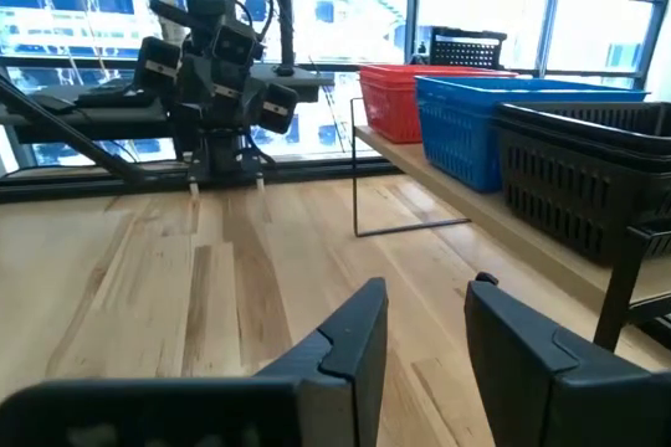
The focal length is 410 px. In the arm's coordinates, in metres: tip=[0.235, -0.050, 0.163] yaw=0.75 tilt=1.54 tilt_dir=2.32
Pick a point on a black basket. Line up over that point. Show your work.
Black basket: pixel (590, 184)
Spot straight below the gripper: below the image
Error right in the image ~ 0.082 m
Error up in the image ~ 0.086 m
Image right, in the arm's axes = (cos(yaw), sin(yaw)) = (cos(0.75), sin(0.75)) = (0.732, 0.682)
Image up, in the arm's axes = (-sin(yaw), cos(yaw)) = (-0.682, 0.732)
Move = error right * image right + error up * image up = 0.082 * (0.732, 0.682) + 0.086 * (-0.682, 0.732) = (0.001, 0.119) m
New position = tip + move = (0.235, -0.050) + (0.001, 0.119) = (0.236, 0.069) m
Length of the move = sqrt(0.001**2 + 0.119**2) = 0.119 m
Lined up already (within 0.02 m)? 0.119 >= 0.02, so no
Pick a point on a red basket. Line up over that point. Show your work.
Red basket: pixel (387, 80)
Spot straight below the gripper: below the image
Error right in the image ~ -0.017 m
Error up in the image ~ 0.343 m
Image right, in the arm's axes = (cos(yaw), sin(yaw)) = (cos(0.75), sin(0.75)) = (0.732, 0.682)
Image up, in the arm's axes = (-sin(yaw), cos(yaw)) = (-0.682, 0.732)
Move = error right * image right + error up * image up = -0.017 * (0.732, 0.682) + 0.343 * (-0.682, 0.732) = (-0.246, 0.239) m
New position = tip + move = (0.235, -0.050) + (-0.246, 0.239) = (-0.011, 0.189) m
Length of the move = sqrt((-0.246)**2 + 0.239**2) = 0.343 m
Lined up already (within 0.02 m)? 0.343 >= 0.02, so no
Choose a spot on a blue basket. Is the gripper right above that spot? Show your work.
Blue basket: pixel (459, 99)
Spot straight below the gripper: below the image
Error right in the image ~ 0.036 m
Error up in the image ~ 0.204 m
Image right, in the arm's axes = (cos(yaw), sin(yaw)) = (cos(0.75), sin(0.75)) = (0.732, 0.682)
Image up, in the arm's axes = (-sin(yaw), cos(yaw)) = (-0.682, 0.732)
Move = error right * image right + error up * image up = 0.036 * (0.732, 0.682) + 0.204 * (-0.682, 0.732) = (-0.113, 0.174) m
New position = tip + move = (0.235, -0.050) + (-0.113, 0.174) = (0.122, 0.124) m
Length of the move = sqrt((-0.113)**2 + 0.174**2) = 0.207 m
Lined up (within 0.02 m)? 0.207 >= 0.02, so no
